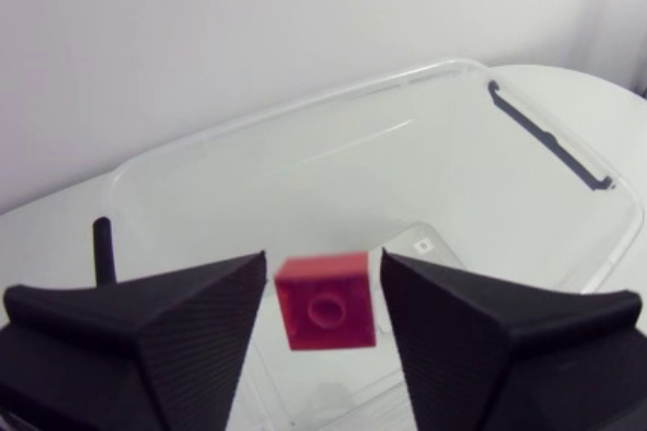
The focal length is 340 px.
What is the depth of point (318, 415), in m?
0.224
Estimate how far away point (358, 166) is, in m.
0.256
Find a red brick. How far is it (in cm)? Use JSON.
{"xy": [329, 306], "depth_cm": 9.4}
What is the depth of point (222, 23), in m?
0.376
